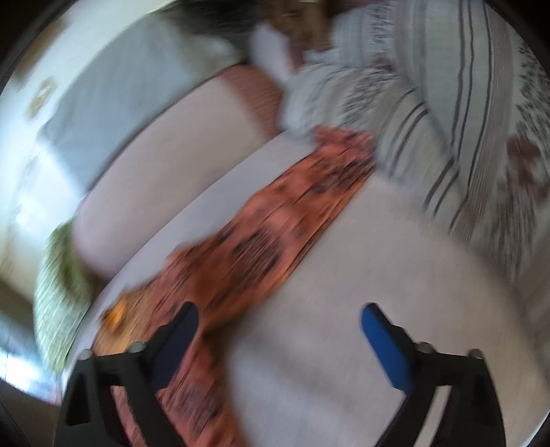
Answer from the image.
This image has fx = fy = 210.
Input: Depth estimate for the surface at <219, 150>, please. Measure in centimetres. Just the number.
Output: 45.1
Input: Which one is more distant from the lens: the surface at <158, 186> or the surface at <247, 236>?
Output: surface at <158, 186>
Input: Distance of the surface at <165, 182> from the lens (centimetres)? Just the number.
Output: 45.1
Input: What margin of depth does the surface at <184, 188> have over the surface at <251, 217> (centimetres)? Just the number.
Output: 19.3
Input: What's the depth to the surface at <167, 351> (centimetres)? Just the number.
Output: 7.3
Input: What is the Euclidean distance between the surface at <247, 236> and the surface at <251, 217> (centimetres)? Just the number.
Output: 2.9
